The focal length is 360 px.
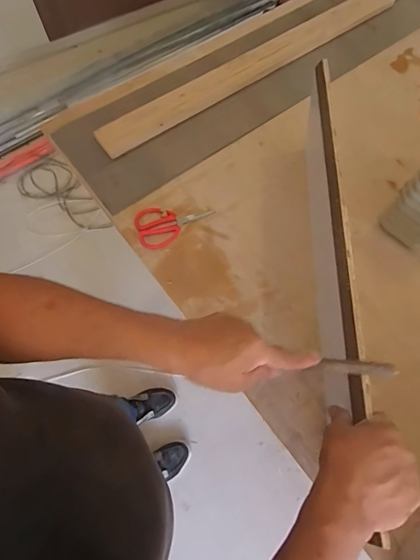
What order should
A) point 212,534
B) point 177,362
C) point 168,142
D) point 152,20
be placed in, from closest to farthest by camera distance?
point 177,362 → point 168,142 → point 212,534 → point 152,20

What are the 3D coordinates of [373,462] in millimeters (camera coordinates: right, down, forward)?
(158, 173, 361)

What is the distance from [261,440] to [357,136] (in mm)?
1041

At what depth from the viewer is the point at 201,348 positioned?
0.378 m

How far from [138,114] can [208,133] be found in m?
0.166

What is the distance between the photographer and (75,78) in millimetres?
1770

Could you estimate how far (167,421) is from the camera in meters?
1.330

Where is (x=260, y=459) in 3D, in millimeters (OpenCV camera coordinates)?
(173, 607, 1281)

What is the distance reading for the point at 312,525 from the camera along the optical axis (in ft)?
1.084

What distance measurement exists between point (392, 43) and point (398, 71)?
111 millimetres

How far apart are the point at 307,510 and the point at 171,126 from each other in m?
0.761

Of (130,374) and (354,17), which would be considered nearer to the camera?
(354,17)

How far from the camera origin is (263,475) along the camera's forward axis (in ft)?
4.076

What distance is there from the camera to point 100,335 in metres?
0.362

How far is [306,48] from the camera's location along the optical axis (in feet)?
2.971

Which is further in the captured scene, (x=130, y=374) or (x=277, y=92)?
(x=130, y=374)

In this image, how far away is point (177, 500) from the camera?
122.8cm

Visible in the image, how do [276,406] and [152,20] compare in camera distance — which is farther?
[152,20]

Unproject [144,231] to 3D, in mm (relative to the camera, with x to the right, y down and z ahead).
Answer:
(-132, -102, 723)

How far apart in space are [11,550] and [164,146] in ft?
2.426

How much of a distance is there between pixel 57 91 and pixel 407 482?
203.7cm

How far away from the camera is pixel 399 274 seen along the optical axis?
0.712 meters

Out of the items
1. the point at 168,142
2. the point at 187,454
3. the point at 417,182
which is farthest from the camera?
the point at 187,454
